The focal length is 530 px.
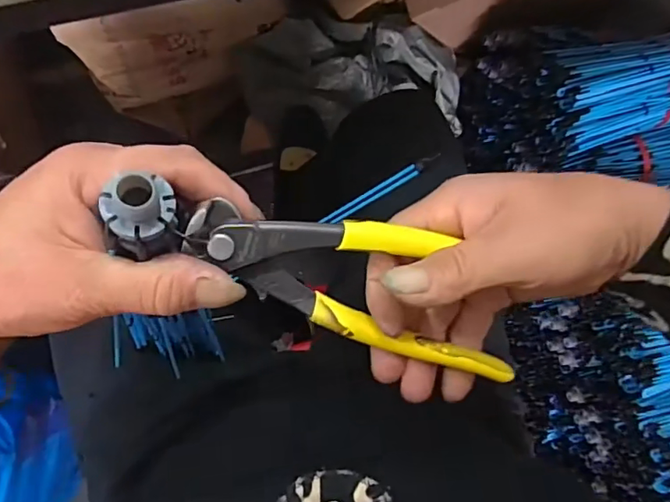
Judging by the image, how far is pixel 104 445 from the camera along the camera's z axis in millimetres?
420

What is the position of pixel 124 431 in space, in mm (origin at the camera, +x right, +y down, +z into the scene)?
(-162, 139, 415)

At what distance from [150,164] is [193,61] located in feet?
2.339

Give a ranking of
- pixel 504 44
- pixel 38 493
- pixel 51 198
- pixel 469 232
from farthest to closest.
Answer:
pixel 504 44
pixel 38 493
pixel 469 232
pixel 51 198

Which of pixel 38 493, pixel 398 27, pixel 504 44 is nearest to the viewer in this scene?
pixel 38 493

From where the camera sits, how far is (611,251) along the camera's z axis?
0.704ft

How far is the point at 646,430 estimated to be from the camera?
23.46 inches

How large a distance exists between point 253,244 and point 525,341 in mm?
741

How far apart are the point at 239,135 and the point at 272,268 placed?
2.618 ft

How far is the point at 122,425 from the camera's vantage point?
41.7 cm

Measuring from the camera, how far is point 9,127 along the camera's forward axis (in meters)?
0.836

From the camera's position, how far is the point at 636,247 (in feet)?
0.714

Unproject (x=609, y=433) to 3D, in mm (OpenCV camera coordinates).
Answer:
(365, 243, 688)

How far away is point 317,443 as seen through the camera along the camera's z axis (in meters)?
0.419

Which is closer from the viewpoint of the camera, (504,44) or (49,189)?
(49,189)

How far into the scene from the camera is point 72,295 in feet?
0.640

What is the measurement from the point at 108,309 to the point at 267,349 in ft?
0.827

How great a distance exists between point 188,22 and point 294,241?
682 mm

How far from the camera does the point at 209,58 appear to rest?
2.776 feet

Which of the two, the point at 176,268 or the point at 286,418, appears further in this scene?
the point at 286,418

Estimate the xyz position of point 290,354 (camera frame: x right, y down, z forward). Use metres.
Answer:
(-0.036, 0.085, 0.439)

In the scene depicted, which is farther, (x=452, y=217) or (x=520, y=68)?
(x=520, y=68)

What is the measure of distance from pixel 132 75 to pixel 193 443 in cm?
65.4
